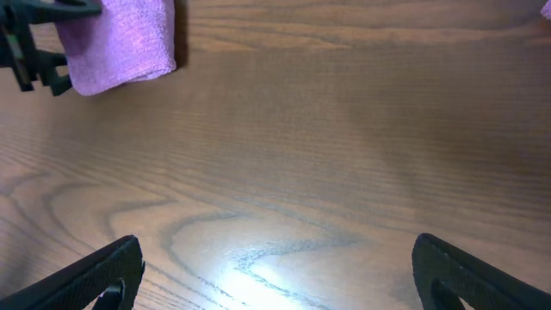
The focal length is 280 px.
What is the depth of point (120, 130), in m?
0.354
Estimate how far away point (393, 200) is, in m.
0.233
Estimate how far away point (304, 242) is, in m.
0.249
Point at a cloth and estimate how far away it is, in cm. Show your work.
Position in the image: (117, 42)
Endpoints: (66, 55), (173, 27)
Apparent size = √((173 - 66)² + (55 - 27)²) = 111 px
Physical size ≈ 14.1 cm
Distance = focal length · physical size / apparent size = 280 · 14.1 / 111 = 35.6 cm
